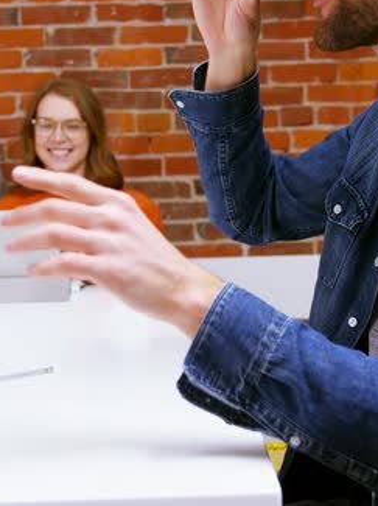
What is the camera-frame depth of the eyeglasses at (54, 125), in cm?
345.3
